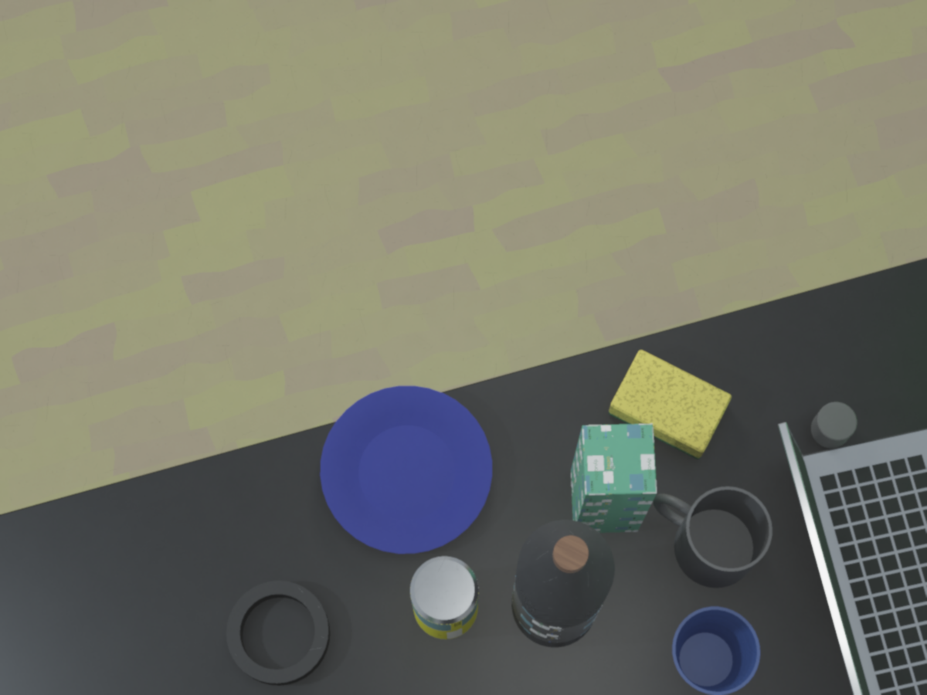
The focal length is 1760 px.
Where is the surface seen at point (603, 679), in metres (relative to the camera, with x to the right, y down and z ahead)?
(0.143, 0.338, 1.789)

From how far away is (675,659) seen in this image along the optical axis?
1.715 metres

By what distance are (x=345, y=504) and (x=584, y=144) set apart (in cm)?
126.6

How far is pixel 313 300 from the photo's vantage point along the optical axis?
9.402 feet

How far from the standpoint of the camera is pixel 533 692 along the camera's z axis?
1.786 m

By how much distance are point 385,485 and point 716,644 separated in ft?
1.241

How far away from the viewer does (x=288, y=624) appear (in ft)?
5.926

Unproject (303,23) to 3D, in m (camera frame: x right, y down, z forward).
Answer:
(-0.273, -0.554, 3.006)

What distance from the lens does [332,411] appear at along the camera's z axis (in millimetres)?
2812

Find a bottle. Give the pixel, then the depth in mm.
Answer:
(561, 582), 1542 mm

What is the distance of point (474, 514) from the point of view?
1815mm

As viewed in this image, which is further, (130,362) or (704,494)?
(130,362)

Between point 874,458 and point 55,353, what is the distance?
1.482 m

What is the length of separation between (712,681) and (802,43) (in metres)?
1.516

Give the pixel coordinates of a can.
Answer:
(445, 597)

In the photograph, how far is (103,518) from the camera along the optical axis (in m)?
1.838

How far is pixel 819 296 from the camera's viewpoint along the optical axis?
1.905m

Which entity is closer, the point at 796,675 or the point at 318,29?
the point at 796,675

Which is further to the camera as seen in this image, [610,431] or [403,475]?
[403,475]
